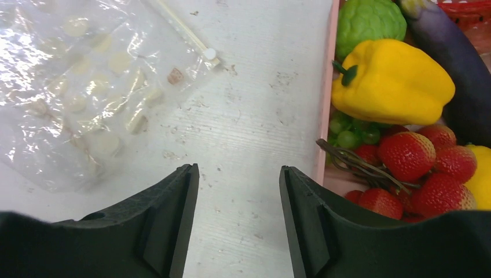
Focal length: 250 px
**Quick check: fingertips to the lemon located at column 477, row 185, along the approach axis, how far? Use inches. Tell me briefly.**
Something like 0.8 inches.

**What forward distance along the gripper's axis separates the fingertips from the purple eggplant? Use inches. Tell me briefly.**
Approx. 5.5 inches.

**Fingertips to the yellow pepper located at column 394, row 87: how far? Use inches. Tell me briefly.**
Distance is 5.6 inches.

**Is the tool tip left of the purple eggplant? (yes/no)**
yes

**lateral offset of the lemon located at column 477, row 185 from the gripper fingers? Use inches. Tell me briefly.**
7.8 inches right, roughly.

